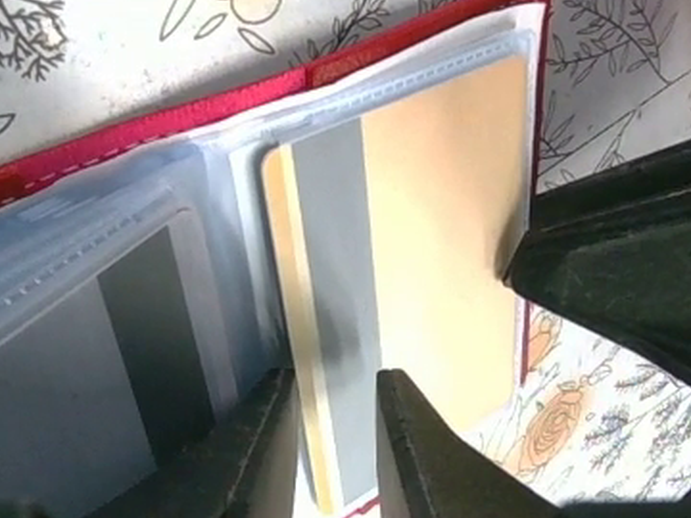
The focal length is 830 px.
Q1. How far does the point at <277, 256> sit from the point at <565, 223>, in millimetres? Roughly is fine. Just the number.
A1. 61

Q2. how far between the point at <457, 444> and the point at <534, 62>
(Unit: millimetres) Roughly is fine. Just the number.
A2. 82

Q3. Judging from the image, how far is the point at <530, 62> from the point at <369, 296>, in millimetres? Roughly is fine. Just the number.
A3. 53

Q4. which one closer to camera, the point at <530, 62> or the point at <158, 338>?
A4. point at <158, 338>

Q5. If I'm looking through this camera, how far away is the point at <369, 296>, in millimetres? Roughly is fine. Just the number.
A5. 147

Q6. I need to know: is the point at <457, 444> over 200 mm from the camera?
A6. no

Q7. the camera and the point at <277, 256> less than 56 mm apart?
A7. no

